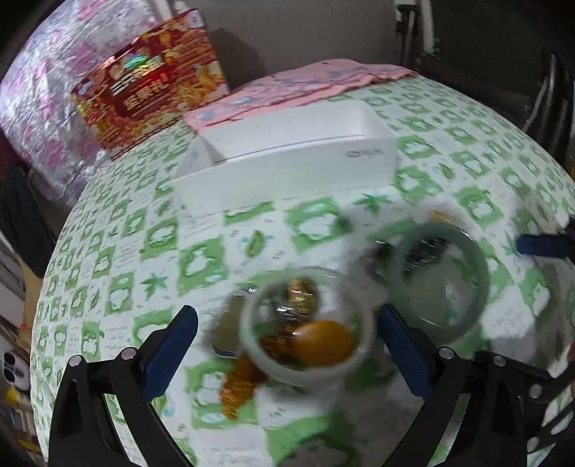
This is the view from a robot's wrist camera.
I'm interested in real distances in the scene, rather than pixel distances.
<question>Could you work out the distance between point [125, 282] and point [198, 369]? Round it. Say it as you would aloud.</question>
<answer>twelve centimetres</answer>
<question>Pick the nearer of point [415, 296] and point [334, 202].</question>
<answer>point [415, 296]</answer>
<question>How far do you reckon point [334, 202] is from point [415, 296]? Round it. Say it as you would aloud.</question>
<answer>nine centimetres</answer>
